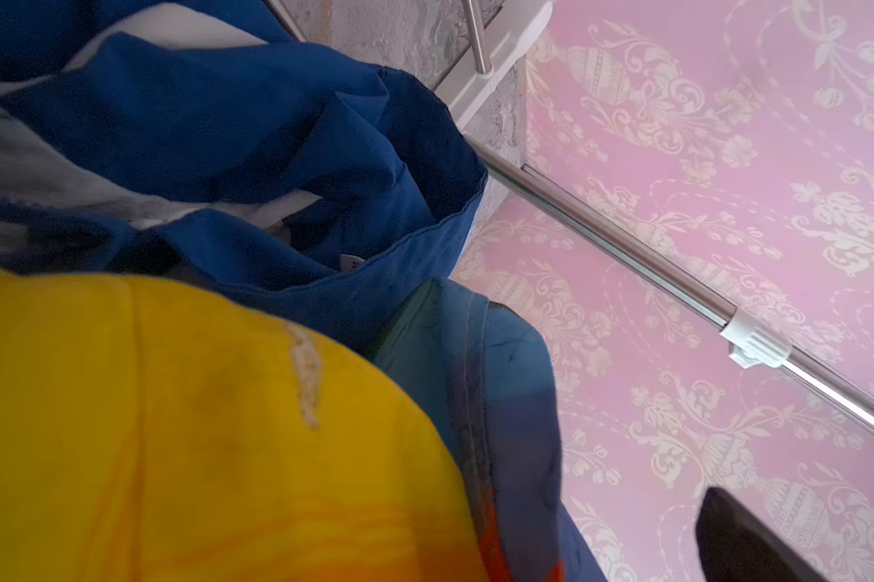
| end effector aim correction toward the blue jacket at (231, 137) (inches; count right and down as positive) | -4, -2 |
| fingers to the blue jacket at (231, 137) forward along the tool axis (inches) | 5 |
